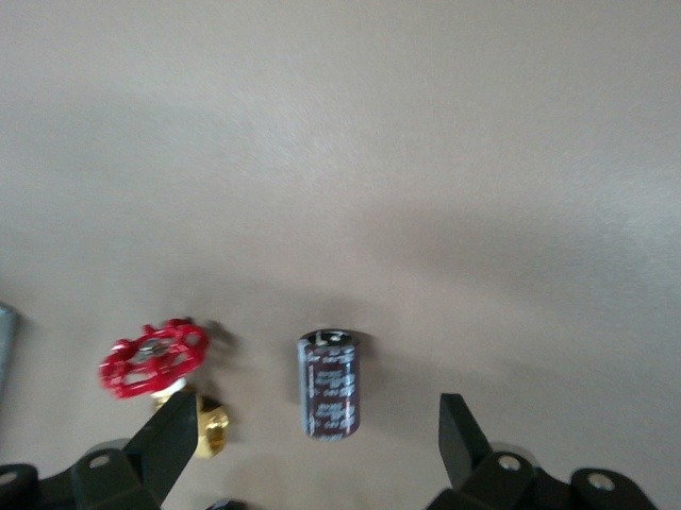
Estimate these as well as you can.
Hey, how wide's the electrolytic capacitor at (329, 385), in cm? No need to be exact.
3 centimetres

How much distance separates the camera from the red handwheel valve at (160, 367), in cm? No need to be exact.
19 centimetres

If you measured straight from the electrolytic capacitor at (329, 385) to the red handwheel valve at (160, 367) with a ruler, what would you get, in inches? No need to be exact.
3 inches

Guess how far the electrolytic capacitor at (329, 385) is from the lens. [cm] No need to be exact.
19 centimetres

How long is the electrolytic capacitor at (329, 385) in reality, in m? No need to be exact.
0.05 metres

